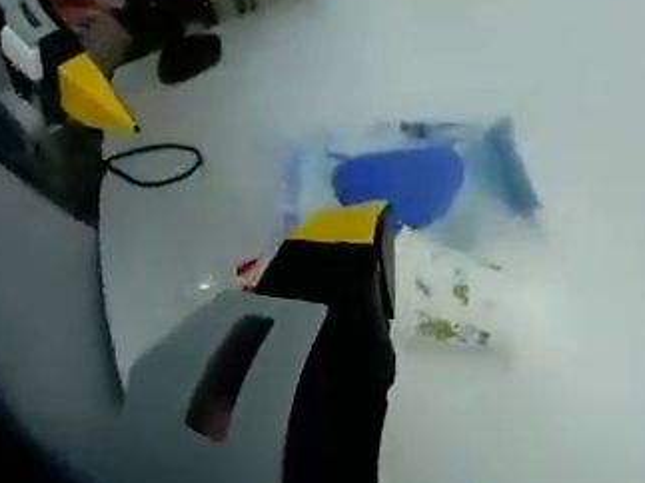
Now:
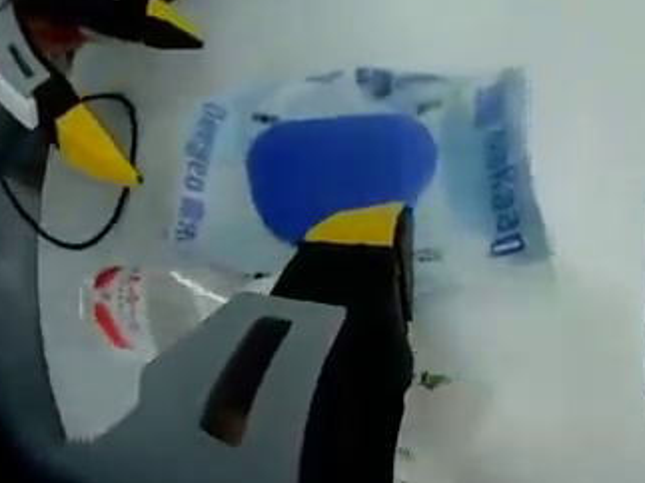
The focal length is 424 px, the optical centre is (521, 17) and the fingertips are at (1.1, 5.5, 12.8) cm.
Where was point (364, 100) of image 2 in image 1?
[410, 140]
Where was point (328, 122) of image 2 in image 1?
[388, 155]
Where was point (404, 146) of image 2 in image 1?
[446, 170]
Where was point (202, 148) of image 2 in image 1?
[292, 178]
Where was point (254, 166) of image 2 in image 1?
[338, 187]
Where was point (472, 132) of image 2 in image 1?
[486, 161]
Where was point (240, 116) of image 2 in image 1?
[317, 155]
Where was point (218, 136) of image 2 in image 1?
[303, 170]
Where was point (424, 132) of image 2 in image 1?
[458, 160]
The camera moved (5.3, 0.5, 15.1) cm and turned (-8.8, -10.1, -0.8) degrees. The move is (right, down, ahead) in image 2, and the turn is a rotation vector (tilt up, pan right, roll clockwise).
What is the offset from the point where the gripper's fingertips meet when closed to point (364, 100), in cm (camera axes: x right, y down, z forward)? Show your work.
In image 1: (410, 140)
Lens distortion: small
With the camera's turn undone = (410, 140) rotated by (8.8, 10.1, 0.8) degrees = (488, 68)
Parallax in x = 488 − 364 = 124 px
Pixels from centre = 488 − 521 = -33 px
Depth = (focal length × move right − pixels from centre × move ahead) / parallax = (424 × 5.3 − (-33) × 15.1) / 124 = (2247.2 − (-498.3)) / 124 = 2745.5 / 124 = 22.1 cm
Right of the camera ≈ -8.8 cm
Down from the camera ≈ 4.7 cm
From the fingertips = (right, down, depth) − fingertips = (-8.8, 4.7, 22.1) − (1.1, 5.5, 12.8) = (-9.9, -0.8, 9.3) cm
Is that point where the fingertips would close? no
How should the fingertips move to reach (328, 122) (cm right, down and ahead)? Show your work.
In image 1: (388, 155)
Lens distortion: large, but it mostly cancels out here
With the camera's turn undone = (388, 155) rotated by (8.8, 10.1, 0.8) degrees = (469, 81)
Parallax in x = 469 − 328 = 141 px
Pixels from centre = 469 − 521 = -52 px
Depth = (focal length × move right − pixels from centre × move ahead) / parallax = (424 × 5.3 − (-52) × 15.1) / 141 = (2247.2 − (-785.2)) / 141 = 3032.4 / 141 = 21.5 cm
Right of the camera ≈ -10.8 cm
Down from the camera ≈ 6.0 cm
From the fingertips = (right, down, depth) − fingertips = (-10.8, 6.0, 21.5) − (1.1, 5.5, 12.8) = (-11.9, 0.5, 8.7) cm
Is that point where the fingertips would close? no
